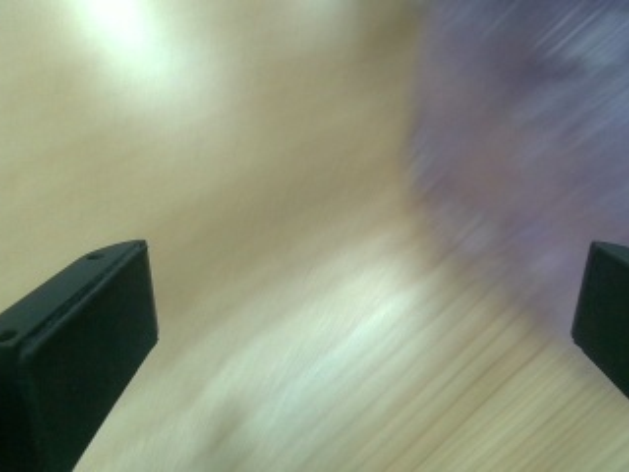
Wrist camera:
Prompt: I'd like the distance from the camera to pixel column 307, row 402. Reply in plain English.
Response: The camera's distance to pixel column 307, row 402 comes out to 14 cm.

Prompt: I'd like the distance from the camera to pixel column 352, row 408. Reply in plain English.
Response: The camera's distance to pixel column 352, row 408 comes out to 14 cm.

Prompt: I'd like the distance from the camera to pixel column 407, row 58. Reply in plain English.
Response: The camera's distance to pixel column 407, row 58 comes out to 24 cm.

